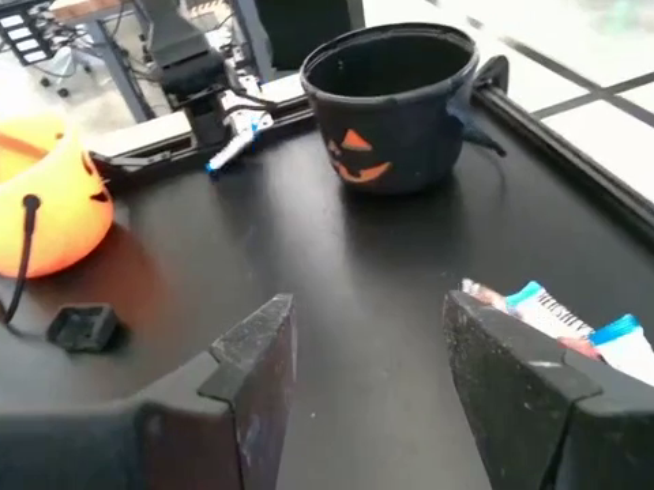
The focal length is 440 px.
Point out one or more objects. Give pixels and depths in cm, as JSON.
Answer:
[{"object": "black pumpkin bowl", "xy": [397, 101], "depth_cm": 38.3}]

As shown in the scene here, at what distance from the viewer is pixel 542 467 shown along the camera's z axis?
67 millimetres

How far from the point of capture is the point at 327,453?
319mm

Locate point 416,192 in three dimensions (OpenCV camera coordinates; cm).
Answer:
(10.0, -5.9, 49.8)

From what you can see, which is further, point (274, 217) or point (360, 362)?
point (274, 217)

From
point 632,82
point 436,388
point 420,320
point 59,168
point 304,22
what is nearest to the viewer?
point 436,388

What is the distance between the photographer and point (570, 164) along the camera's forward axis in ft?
1.526

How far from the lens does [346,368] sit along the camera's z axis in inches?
14.30

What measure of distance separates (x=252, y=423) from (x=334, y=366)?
308 mm

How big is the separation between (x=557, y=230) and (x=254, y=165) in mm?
374

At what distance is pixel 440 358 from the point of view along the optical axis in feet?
1.162

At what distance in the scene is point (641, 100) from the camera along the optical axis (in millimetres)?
1878

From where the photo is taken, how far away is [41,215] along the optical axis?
17.25 inches

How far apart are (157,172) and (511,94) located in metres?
1.945

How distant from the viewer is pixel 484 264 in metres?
0.412

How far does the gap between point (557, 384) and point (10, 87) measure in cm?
429.5

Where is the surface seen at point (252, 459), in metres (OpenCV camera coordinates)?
(-0.011, 0.033, 0.068)

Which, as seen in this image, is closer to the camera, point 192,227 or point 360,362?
point 360,362
